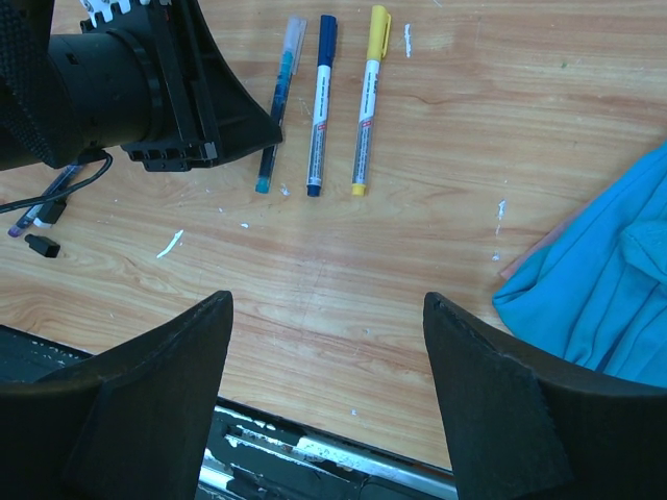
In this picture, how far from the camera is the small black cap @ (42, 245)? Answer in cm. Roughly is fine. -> 37 centimetres
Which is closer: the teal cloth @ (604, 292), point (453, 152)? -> the teal cloth @ (604, 292)
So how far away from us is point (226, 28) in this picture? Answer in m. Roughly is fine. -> 0.34 metres
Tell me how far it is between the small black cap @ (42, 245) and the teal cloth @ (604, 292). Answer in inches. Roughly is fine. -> 18 inches
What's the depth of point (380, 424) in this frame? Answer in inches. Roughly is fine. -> 11 inches
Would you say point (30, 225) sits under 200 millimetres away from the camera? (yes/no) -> no
